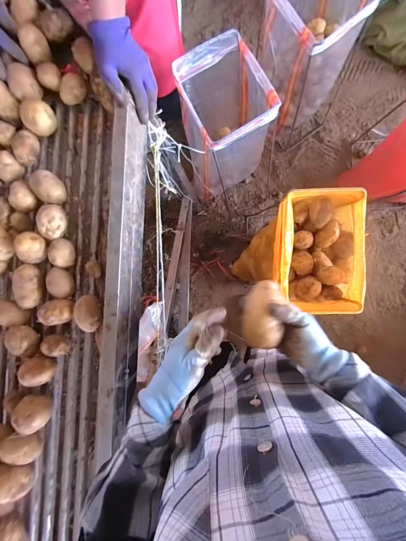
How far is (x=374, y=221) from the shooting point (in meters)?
1.14

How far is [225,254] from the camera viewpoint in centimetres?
123.8

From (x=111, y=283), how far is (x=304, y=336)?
0.33 meters

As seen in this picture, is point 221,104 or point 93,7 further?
point 221,104

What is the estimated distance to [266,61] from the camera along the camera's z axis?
2.912ft

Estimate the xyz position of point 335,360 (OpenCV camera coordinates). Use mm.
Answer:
(198, 133, 383)

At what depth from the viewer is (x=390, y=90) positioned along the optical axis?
1097 millimetres

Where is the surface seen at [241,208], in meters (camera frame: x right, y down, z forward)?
(0.183, -0.296, 1.231)

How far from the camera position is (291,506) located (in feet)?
0.62

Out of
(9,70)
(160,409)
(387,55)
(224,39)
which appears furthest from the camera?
(387,55)

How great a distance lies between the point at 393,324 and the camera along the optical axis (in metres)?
1.14

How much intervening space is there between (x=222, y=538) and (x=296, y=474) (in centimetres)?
8.4

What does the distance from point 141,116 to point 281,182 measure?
0.86m

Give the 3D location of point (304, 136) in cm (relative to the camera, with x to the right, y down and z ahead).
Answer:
(45.9, -60.4, 117.0)

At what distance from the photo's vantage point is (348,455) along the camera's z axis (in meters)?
0.23

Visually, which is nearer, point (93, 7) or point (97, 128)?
point (93, 7)

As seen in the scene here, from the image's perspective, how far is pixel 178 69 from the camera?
2.300ft

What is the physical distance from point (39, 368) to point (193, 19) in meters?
1.53

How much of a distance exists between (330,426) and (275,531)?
14.8cm

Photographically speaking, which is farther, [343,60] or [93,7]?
[343,60]

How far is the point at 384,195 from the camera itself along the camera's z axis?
35.17 inches

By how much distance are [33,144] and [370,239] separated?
49.45 inches

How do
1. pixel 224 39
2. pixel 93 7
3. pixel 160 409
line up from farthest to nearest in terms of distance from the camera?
1. pixel 224 39
2. pixel 93 7
3. pixel 160 409
